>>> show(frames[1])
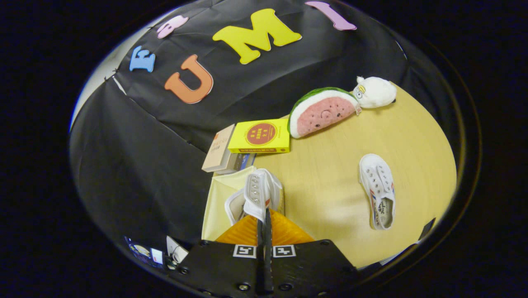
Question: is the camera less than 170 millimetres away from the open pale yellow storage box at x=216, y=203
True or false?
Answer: false

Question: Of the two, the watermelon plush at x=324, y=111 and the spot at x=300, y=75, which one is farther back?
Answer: The spot at x=300, y=75, by depth.

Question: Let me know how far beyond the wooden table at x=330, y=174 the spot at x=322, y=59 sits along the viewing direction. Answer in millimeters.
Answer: Estimated 102 millimetres.

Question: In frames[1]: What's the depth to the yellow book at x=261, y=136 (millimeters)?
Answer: That's 550 millimetres.

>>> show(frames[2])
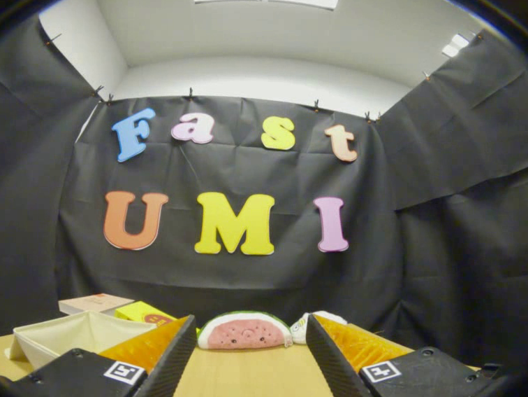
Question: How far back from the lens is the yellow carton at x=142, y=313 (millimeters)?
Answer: It's roughly 561 millimetres from the lens.

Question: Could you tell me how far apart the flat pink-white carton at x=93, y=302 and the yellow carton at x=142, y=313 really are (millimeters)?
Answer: Roughly 200 millimetres.

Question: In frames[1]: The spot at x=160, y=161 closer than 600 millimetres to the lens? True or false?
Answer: false

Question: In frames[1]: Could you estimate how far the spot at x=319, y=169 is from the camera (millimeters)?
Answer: I'd say 400 millimetres.

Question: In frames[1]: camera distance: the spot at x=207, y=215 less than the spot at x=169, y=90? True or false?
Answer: true

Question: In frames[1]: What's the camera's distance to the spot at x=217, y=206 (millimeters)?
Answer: It's about 372 millimetres away.

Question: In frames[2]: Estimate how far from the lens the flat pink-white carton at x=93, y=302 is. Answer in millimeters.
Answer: It's about 519 millimetres away.

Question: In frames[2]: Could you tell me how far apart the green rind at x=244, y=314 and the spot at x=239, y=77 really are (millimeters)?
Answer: Approximately 2062 millimetres.

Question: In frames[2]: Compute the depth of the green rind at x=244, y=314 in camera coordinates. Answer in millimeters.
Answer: 613 millimetres, roughly.

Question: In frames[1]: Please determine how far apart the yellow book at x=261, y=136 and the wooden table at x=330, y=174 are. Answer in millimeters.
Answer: Just about 320 millimetres.

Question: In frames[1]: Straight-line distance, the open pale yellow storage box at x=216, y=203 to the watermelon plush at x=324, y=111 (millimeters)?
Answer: Best guess: 504 millimetres.

